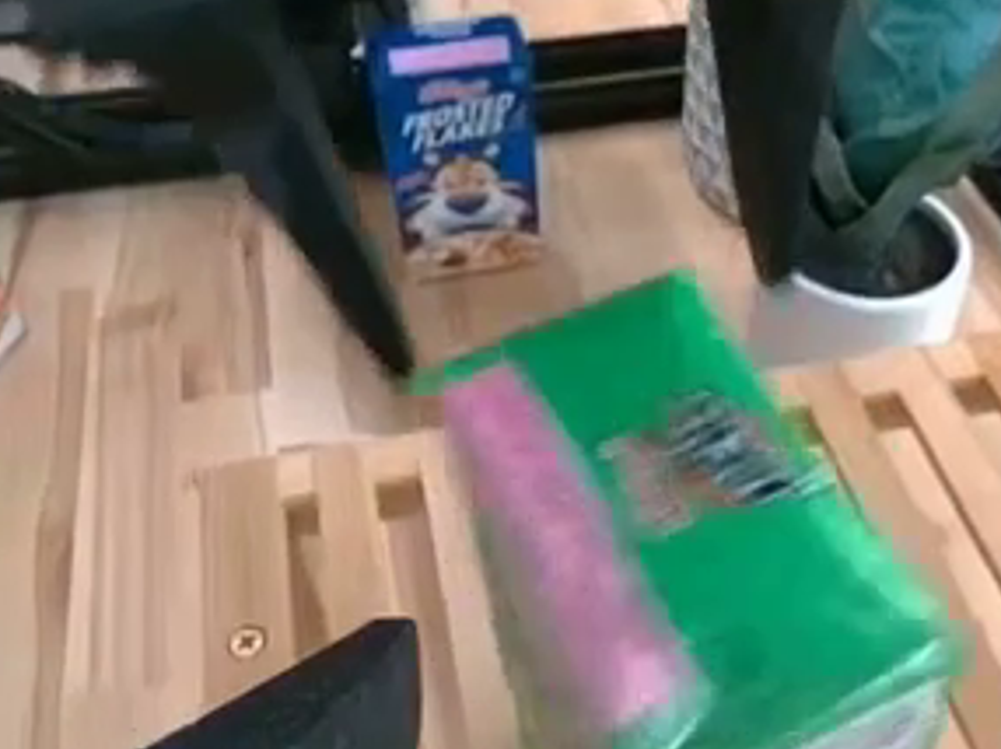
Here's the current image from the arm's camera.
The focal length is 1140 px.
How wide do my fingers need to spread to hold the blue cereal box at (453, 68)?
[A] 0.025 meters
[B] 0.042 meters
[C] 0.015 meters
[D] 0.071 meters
D
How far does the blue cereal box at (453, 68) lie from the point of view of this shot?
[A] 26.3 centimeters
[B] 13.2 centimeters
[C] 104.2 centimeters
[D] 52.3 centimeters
D
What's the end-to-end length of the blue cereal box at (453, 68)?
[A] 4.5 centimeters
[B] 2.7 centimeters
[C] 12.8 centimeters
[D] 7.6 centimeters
C
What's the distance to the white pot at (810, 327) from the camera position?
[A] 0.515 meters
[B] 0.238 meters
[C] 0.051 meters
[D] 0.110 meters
A
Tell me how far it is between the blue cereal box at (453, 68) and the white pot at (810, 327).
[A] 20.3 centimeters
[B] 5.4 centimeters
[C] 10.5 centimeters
A
